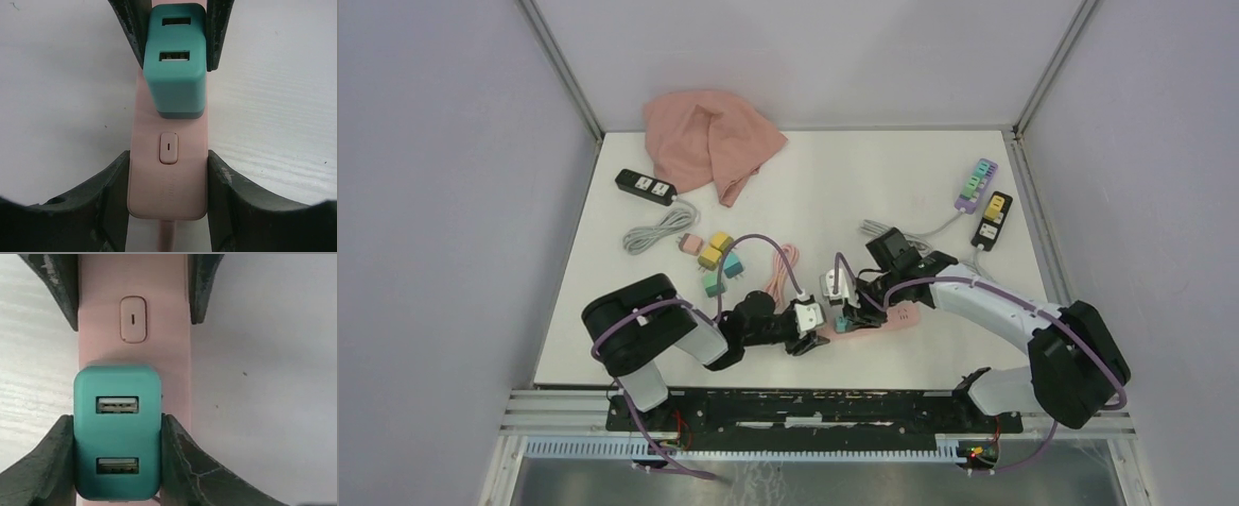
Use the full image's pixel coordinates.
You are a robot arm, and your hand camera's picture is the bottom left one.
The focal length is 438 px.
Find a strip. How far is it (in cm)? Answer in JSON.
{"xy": [133, 271], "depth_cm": 17.1}
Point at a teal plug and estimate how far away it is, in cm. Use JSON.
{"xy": [118, 433], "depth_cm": 12.7}
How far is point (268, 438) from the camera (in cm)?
21.1
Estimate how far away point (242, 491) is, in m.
0.082
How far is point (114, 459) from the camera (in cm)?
12.7
